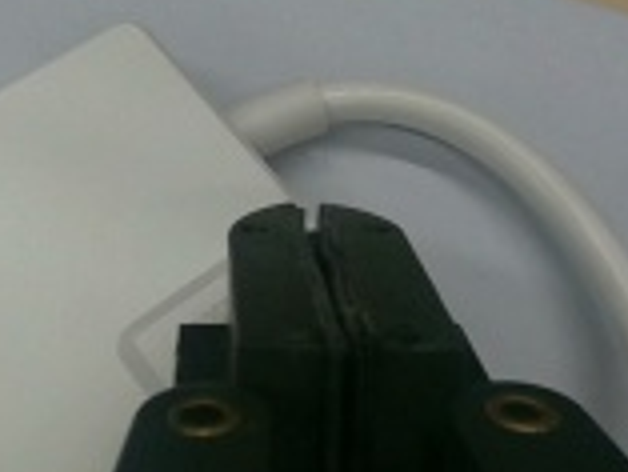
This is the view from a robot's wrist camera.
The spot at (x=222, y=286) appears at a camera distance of 11.6 cm.
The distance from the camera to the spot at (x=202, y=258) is 11.9 cm.
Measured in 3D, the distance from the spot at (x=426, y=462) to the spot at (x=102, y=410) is 5.0 cm.
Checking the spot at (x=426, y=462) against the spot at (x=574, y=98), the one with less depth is the spot at (x=426, y=462).
